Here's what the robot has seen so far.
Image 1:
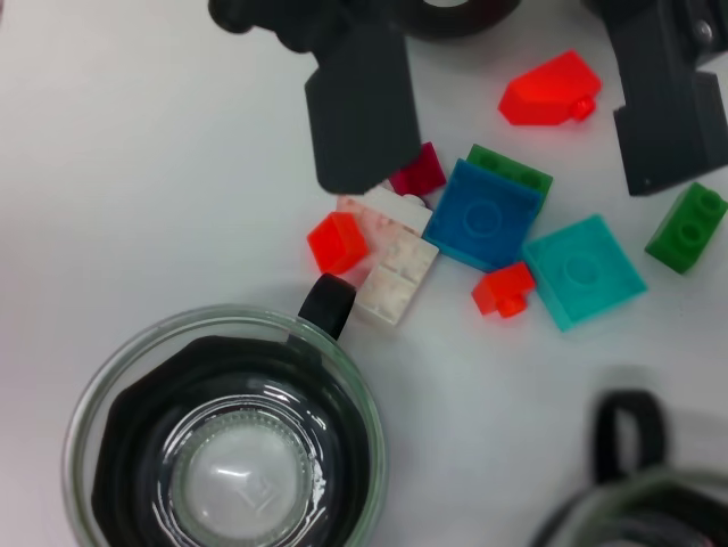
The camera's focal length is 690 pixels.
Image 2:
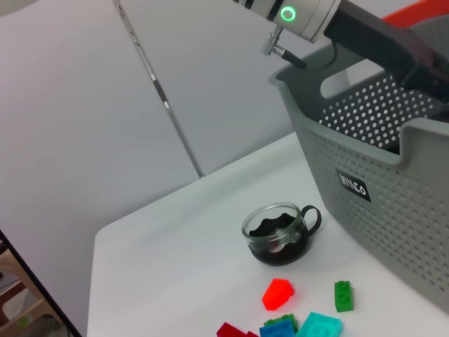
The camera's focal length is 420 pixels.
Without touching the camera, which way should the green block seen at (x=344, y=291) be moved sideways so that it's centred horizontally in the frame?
left
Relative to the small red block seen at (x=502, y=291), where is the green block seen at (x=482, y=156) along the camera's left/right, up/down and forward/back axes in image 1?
3 millimeters to the left, 48 millimeters up and 21 millimeters forward
